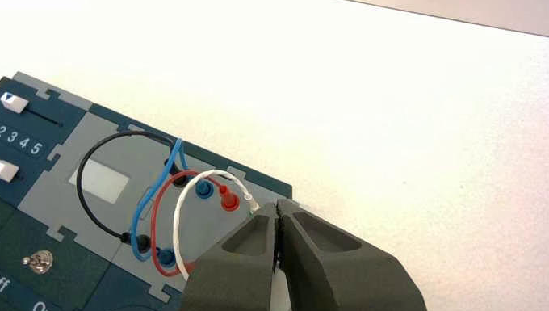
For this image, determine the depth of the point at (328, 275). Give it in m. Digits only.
0.078
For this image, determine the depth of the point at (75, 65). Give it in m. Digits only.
0.435
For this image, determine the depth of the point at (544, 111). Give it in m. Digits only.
0.372
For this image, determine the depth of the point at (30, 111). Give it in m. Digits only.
0.306
